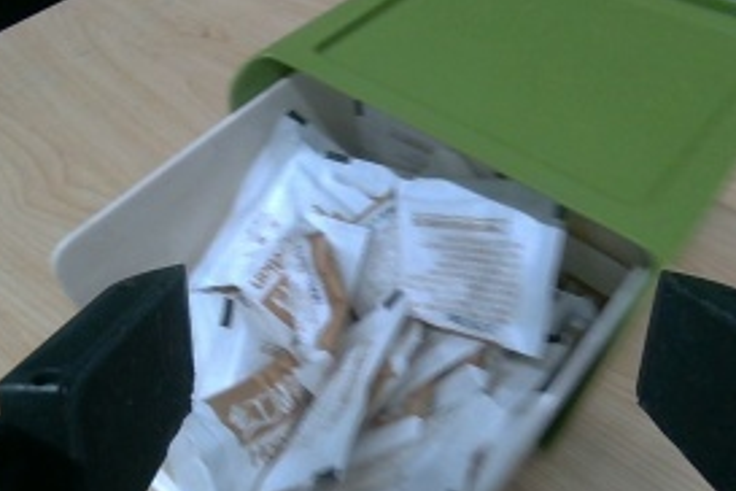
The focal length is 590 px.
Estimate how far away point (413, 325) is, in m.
0.186
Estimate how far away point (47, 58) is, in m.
0.435
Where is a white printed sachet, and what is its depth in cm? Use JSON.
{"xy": [478, 254], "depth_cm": 17.8}
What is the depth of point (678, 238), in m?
0.137
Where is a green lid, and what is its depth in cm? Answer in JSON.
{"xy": [586, 71], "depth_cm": 18.3}
